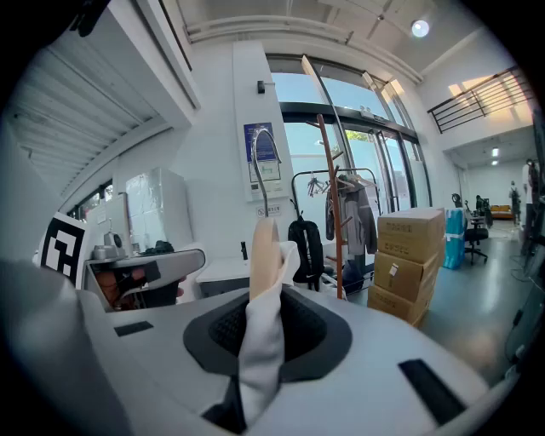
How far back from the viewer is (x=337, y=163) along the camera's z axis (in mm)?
1681

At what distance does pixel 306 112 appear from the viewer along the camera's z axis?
5.004ft

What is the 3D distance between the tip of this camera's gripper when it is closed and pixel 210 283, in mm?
974

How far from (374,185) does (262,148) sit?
1241 mm

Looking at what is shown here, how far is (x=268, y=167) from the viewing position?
4.046 ft

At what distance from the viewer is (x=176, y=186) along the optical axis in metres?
1.014

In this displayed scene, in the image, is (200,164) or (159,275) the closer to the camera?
(159,275)

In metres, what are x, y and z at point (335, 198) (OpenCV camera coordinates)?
(0.362, -0.125, 0.689)

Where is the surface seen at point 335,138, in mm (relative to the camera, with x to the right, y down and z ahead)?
(1005, -1291, 1696)

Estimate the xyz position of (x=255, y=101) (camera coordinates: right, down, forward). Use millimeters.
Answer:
(-199, -1409, 1197)

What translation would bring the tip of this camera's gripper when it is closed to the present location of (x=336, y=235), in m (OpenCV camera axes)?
(0.394, 0.036, 0.611)

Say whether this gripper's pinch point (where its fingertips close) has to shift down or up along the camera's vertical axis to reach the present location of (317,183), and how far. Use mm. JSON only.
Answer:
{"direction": "up", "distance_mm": 406}

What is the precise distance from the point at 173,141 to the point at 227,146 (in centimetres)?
71.0

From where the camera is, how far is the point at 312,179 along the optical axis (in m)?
1.234

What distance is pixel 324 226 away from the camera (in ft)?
5.327

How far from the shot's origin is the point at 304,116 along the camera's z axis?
5.208 ft

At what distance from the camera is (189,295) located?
2.380 feet

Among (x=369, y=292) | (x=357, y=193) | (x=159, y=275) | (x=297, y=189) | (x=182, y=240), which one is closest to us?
(x=159, y=275)

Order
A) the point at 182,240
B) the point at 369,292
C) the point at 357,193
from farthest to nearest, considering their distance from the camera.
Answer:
1. the point at 357,193
2. the point at 182,240
3. the point at 369,292

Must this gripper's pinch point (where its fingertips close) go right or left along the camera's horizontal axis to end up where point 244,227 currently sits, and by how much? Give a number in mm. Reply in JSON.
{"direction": "left", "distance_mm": 261}

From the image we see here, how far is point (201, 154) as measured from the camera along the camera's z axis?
3.895 ft

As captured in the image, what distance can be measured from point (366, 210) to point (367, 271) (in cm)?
129.6

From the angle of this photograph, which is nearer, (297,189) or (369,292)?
(369,292)

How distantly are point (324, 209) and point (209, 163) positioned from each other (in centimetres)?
147.1

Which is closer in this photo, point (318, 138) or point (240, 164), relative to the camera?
point (240, 164)

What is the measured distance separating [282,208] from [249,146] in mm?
735

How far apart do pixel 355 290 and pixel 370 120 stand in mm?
2821
